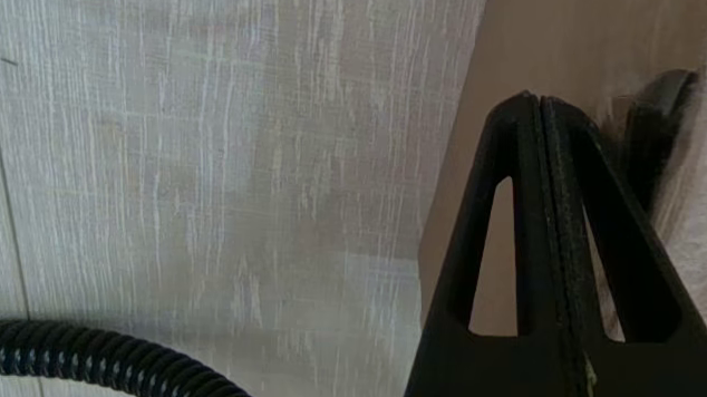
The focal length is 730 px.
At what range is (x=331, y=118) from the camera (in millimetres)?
268

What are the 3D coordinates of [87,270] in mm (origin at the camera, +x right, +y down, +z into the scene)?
(-106, 28, 316)

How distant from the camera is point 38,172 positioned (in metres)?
0.286

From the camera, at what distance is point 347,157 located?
279 mm

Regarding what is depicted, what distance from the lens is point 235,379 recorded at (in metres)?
0.358

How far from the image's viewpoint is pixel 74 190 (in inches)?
11.45

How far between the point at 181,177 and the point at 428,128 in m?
0.094

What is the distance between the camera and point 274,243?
0.306m

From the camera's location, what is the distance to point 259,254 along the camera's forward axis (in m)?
0.310

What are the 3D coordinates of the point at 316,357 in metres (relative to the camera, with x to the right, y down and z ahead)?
(-0.017, 0.072, 0.349)

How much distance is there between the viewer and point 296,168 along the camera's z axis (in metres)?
0.282

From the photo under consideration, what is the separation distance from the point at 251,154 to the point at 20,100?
7.7cm

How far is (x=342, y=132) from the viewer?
0.891ft

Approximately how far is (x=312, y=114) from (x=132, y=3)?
0.224 ft

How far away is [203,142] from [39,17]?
65 millimetres

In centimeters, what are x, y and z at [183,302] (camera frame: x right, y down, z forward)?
(-7.1, 4.3, 32.7)

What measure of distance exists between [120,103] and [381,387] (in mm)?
185
